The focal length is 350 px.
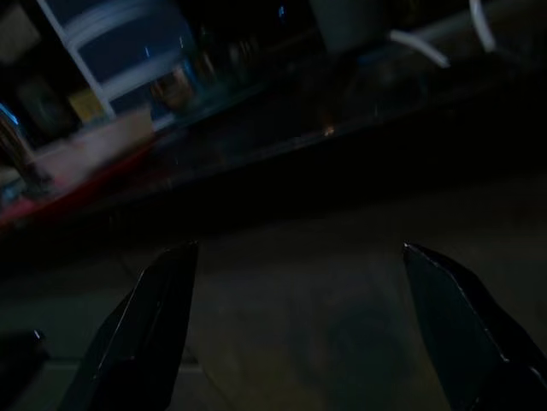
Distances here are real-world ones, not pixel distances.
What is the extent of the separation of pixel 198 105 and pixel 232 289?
0.260 m

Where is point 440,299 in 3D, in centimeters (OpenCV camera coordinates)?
(4.3, 2.5, 8.7)

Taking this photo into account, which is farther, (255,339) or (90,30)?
(90,30)

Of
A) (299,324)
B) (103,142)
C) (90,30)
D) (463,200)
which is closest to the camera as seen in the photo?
(463,200)

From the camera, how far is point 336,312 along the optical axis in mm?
315

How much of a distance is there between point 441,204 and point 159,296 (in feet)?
0.672

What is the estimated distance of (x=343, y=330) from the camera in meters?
0.325

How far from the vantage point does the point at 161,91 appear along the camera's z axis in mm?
479

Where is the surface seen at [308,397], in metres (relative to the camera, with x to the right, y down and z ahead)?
(0.045, 0.233, 0.405)

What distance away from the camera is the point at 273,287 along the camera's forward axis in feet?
1.057

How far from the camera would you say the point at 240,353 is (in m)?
0.400

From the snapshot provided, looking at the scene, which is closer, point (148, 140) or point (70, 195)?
point (70, 195)

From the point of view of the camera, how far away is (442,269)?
0.286 ft

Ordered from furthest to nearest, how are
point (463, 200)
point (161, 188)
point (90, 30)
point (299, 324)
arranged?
point (90, 30), point (299, 324), point (161, 188), point (463, 200)

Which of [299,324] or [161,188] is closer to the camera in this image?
[161,188]

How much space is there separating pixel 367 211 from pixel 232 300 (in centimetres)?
17.9

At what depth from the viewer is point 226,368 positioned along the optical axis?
0.427 m

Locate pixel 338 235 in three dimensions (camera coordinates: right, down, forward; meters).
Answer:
(0.052, 0.027, 0.268)

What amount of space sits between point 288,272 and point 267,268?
0.065 ft

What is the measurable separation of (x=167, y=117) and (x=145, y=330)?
1.559ft

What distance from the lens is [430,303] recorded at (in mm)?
93

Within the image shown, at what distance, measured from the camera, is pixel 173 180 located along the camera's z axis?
264mm

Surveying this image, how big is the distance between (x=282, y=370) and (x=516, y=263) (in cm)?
26.7
